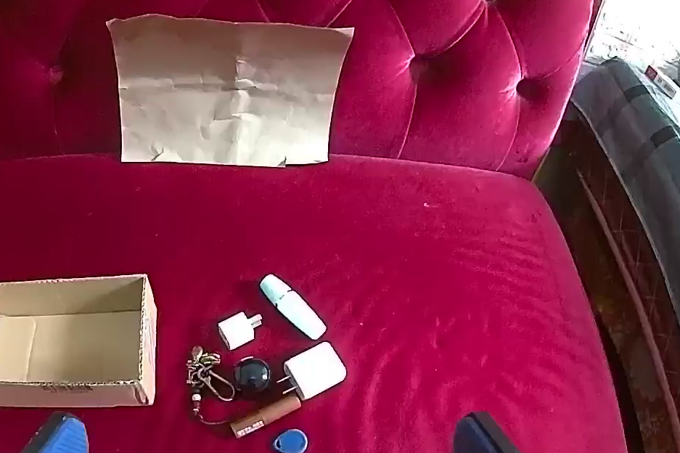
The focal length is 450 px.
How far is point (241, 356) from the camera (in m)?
0.471
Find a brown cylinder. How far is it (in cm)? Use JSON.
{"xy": [287, 403], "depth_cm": 43.4}
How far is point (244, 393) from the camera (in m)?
0.450
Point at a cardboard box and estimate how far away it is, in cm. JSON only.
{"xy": [70, 341], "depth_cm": 46.0}
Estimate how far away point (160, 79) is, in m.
0.556
